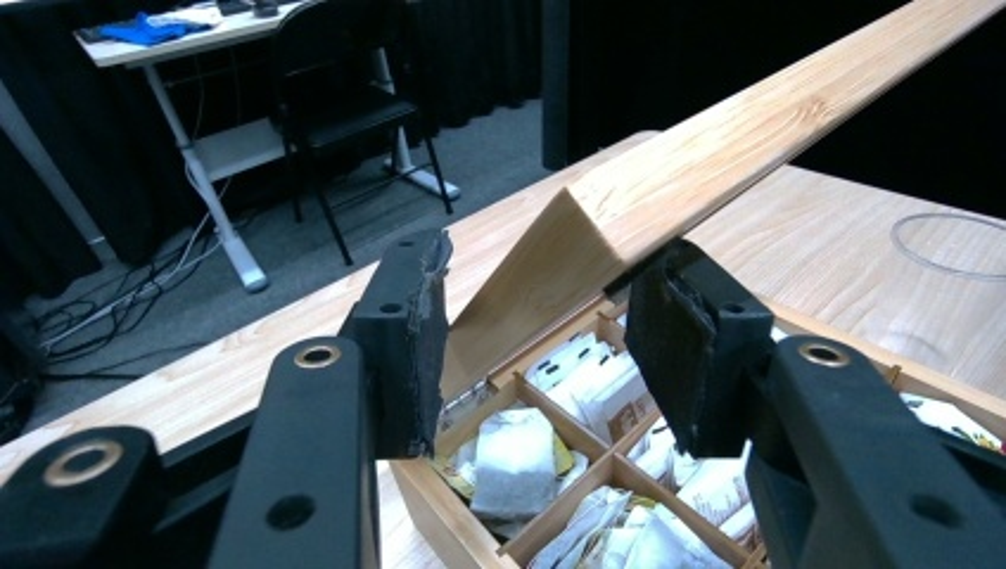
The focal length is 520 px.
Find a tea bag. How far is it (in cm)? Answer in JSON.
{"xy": [516, 456], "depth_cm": 25.3}
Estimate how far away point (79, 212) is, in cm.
183.0
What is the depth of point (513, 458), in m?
0.253
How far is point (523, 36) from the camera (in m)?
2.736
